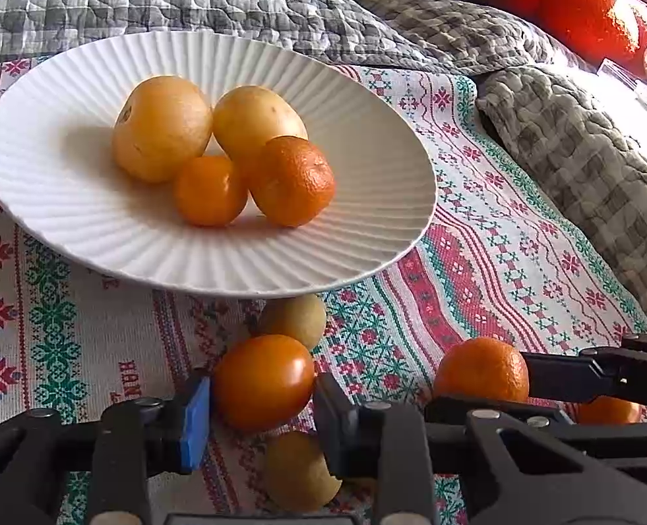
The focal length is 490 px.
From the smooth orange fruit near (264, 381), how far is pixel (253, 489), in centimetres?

3.6 centimetres

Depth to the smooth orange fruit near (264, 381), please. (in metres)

0.152 metres

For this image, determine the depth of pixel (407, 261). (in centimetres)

23.6 centimetres

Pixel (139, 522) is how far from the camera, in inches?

2.3 inches

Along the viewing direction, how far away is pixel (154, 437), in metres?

0.094 metres

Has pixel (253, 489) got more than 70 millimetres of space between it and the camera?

yes

